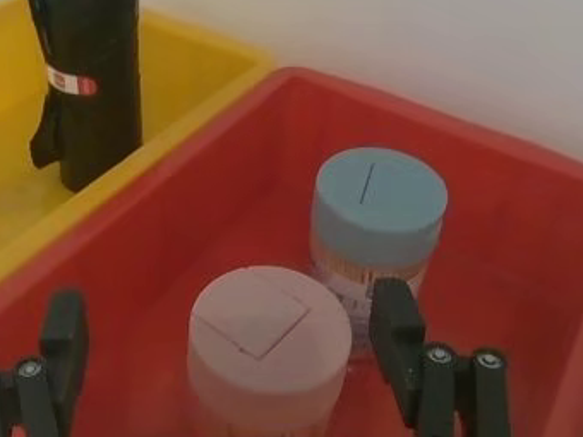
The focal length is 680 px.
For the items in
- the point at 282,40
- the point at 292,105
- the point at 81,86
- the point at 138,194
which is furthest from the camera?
the point at 282,40

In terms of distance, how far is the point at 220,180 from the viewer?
317 mm

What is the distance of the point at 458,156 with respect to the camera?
12.55 inches

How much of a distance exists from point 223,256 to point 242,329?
0.137 m

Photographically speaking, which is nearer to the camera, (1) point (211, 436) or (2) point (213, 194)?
(1) point (211, 436)

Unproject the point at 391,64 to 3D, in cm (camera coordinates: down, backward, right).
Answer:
(-8.4, -36.9, 5.3)

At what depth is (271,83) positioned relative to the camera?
335 millimetres

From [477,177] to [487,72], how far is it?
0.061m

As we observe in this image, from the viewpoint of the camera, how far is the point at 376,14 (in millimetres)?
357

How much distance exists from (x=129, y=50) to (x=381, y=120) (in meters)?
0.125

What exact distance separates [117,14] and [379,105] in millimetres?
130

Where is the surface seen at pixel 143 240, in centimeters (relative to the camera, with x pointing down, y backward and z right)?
(0.9, -27.6, -6.2)

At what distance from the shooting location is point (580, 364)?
223 millimetres

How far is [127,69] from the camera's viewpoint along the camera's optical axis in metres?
0.313

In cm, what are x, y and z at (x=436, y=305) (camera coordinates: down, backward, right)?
(4.0, -32.4, 6.5)

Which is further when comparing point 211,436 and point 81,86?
point 81,86

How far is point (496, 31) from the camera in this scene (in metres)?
0.332

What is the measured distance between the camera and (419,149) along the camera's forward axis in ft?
1.071

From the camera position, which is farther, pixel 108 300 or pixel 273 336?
pixel 108 300

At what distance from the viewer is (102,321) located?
0.273m

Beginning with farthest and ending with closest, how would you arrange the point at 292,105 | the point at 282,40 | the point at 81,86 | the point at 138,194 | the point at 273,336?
the point at 282,40
the point at 292,105
the point at 81,86
the point at 138,194
the point at 273,336

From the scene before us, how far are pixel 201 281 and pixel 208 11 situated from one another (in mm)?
181

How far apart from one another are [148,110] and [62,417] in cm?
28.2
